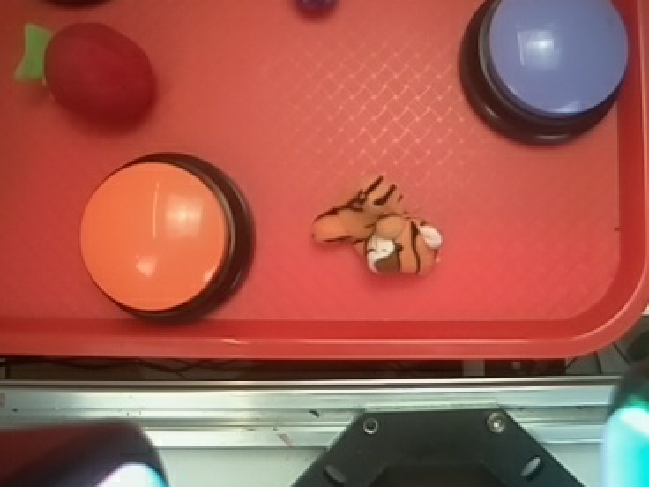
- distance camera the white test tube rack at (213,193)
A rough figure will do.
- I don't see the white test tube rack anywhere in the frame.
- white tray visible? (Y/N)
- N
- What is the Euclidean distance between the point at (48,390) and the point at (591,163)? A rough figure will do.
- Roughly 31 cm.
- Point to the tray, then give the depth in centimeters.
- (639,133), 28 cm
